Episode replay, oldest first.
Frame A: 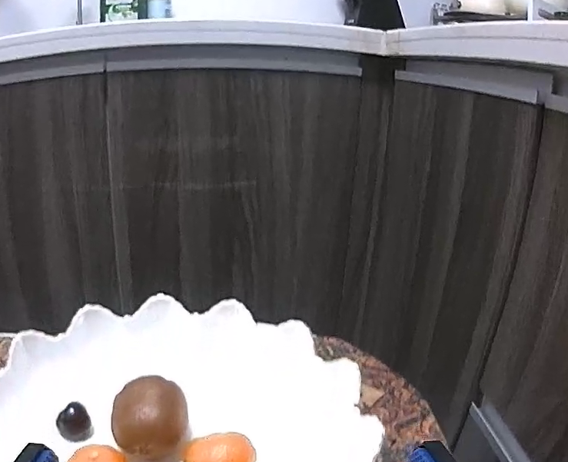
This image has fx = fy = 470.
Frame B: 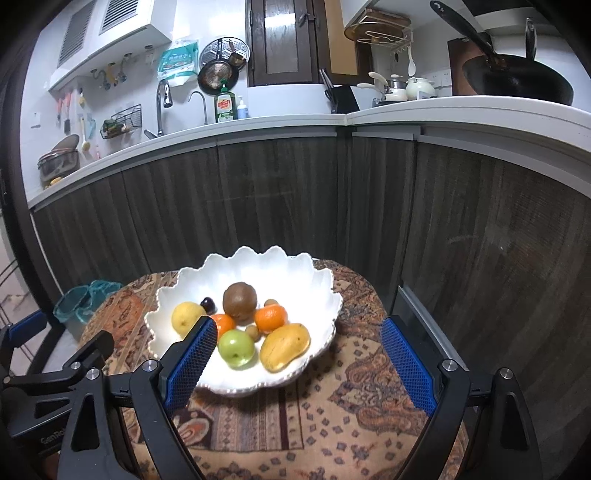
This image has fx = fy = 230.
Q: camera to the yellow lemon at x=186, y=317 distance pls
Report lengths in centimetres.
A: Approx. 27.9 centimetres
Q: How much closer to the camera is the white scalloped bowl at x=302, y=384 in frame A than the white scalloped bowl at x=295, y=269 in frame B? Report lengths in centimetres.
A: 5.4 centimetres
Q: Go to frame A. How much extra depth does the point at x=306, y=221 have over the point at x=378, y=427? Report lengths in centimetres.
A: Approx. 54.3 centimetres
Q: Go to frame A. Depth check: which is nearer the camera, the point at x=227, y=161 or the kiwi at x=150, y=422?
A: The kiwi at x=150, y=422
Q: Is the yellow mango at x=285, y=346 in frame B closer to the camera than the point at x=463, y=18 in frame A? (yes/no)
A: Yes
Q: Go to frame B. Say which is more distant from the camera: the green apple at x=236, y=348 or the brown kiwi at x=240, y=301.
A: The brown kiwi
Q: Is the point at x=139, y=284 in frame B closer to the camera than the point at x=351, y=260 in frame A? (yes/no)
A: Yes
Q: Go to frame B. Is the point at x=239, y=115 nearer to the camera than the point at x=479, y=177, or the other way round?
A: The point at x=479, y=177
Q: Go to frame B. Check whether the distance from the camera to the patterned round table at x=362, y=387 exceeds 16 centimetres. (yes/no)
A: Yes
